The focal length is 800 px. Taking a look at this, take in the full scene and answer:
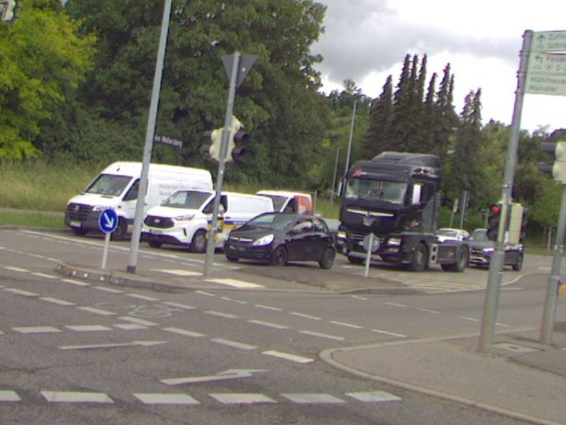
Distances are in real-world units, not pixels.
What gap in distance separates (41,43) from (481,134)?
50377mm

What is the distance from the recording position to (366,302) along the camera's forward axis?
15679 millimetres

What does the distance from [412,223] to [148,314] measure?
17.9m

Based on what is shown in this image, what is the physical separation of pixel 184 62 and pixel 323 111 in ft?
61.5

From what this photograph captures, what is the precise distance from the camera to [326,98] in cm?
6523

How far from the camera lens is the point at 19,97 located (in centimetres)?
3990

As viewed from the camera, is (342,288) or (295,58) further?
(295,58)

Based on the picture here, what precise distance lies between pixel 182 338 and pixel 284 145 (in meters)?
47.3

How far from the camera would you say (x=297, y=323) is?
37.4 feet

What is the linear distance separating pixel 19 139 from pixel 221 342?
35.5 m

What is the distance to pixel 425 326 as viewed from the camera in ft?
42.4

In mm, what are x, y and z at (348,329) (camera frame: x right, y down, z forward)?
(876, 1554, 11390)

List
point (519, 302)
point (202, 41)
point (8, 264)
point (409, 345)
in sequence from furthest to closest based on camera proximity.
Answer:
point (202, 41) > point (519, 302) > point (8, 264) > point (409, 345)

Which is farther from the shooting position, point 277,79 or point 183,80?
point 277,79

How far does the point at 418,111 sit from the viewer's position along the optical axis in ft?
269

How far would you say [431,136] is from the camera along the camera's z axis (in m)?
80.6

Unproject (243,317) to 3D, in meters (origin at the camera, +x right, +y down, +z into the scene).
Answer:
(-0.58, 1.40, 11.22)

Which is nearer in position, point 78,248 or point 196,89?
point 78,248

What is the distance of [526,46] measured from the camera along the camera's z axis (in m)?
10.5

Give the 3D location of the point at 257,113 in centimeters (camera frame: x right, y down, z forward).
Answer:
(-173, -609, 5130)

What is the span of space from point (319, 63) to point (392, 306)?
42.4m

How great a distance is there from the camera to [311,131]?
221 ft

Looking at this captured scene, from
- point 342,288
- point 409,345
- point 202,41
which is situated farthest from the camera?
point 202,41
